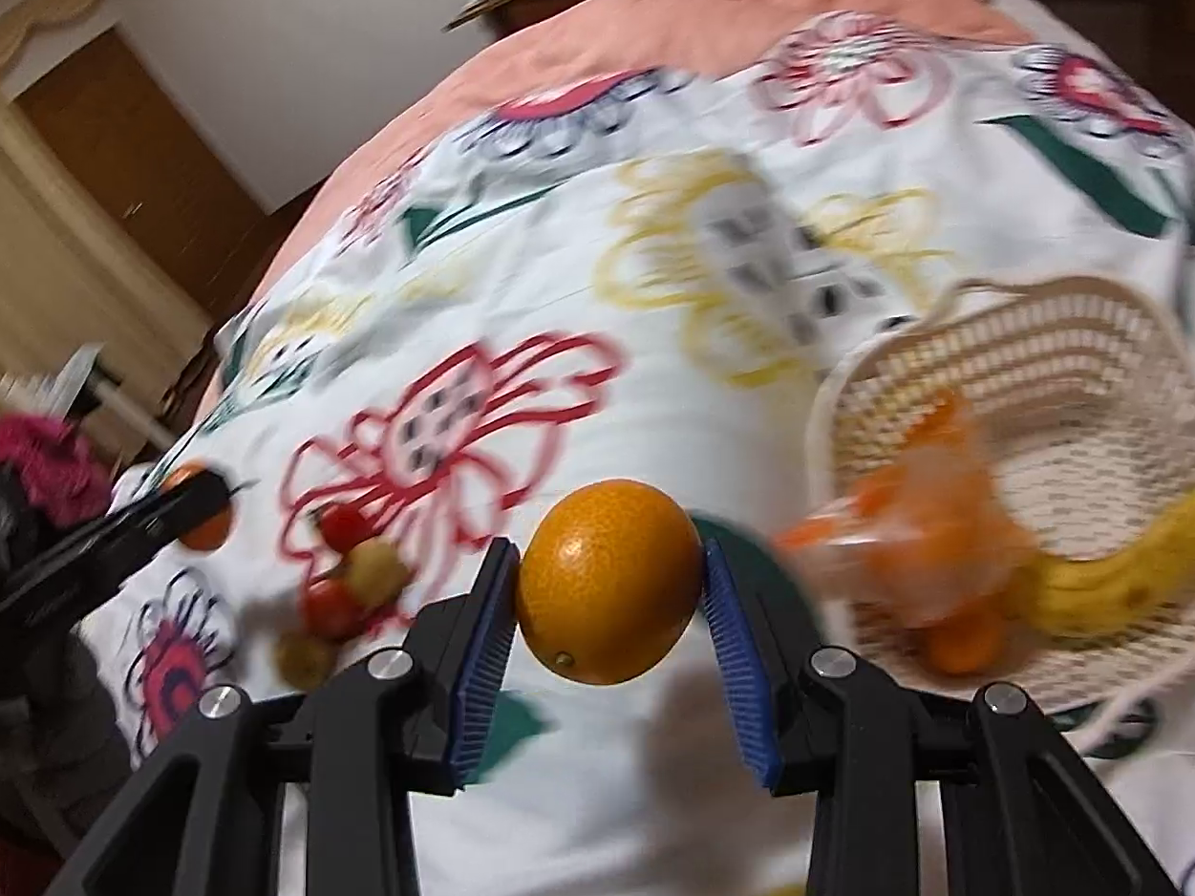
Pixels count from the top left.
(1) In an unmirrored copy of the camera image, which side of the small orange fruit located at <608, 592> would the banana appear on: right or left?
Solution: right
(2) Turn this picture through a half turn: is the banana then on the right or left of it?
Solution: left
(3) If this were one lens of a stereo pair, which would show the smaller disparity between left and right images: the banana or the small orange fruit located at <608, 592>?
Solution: the banana
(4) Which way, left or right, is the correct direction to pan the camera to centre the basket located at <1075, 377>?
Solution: right
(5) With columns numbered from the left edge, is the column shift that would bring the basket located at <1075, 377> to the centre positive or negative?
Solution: negative
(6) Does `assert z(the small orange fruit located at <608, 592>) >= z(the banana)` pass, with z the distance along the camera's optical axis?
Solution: no
